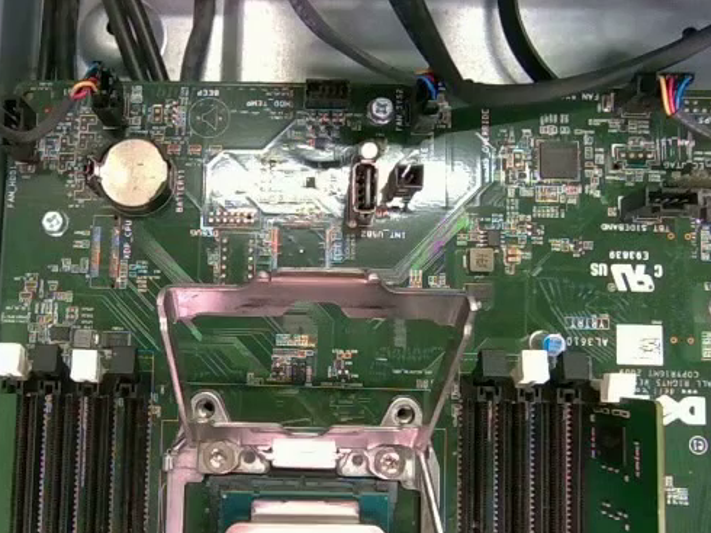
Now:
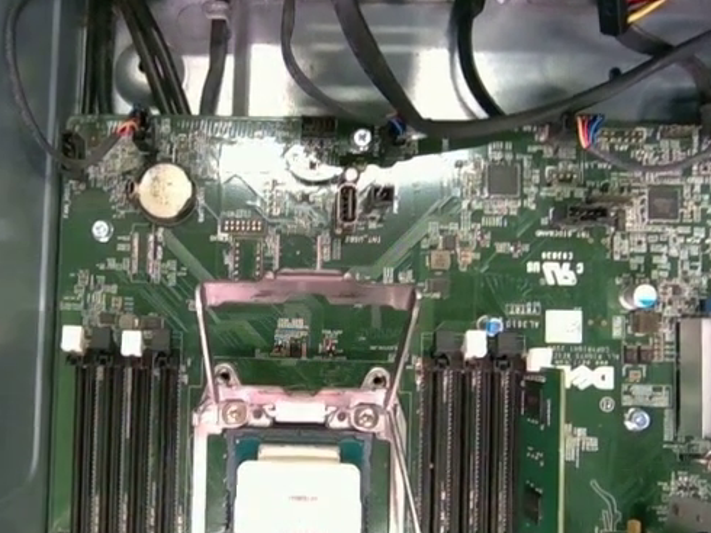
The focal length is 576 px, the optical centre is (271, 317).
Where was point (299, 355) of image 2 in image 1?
[303, 380]
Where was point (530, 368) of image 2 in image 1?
[605, 398]
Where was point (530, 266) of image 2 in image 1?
[595, 268]
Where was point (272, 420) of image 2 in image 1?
[268, 465]
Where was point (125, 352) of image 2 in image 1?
[76, 376]
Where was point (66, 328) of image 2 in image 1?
[0, 346]
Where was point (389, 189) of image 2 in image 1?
[417, 170]
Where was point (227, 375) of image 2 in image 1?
[210, 406]
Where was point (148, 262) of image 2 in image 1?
[112, 262]
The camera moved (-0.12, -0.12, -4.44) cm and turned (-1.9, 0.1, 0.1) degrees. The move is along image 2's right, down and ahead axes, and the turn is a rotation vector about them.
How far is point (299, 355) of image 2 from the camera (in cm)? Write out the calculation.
In image 1: (303, 380)
Lens distortion: small
Corrected for the turn = (303, 380) rotated by (1.9, -0.1, -0.1) degrees = (302, 361)
Parallax in y = 361 - 355 = 6 px, too small to triangulate
Depth ≈ 20.8 cm
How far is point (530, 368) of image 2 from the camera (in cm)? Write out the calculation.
In image 1: (605, 398)
Lens distortion: small
Corrected for the turn = (605, 398) rotated by (1.9, -0.1, -0.1) degrees = (602, 378)
Parallax in x = 602 - 530 = 72 px
Pixels from centre = 602 - 271 = 331 px
Depth = (focal length · move right - pixels from centre · move ahead) / parallax = (576 · (-0.12) - 331 · (-4.44)) / 72 = (-69.12 - (-1469.64)) / 72 = 1400.52 / 72 = 19.5 cm
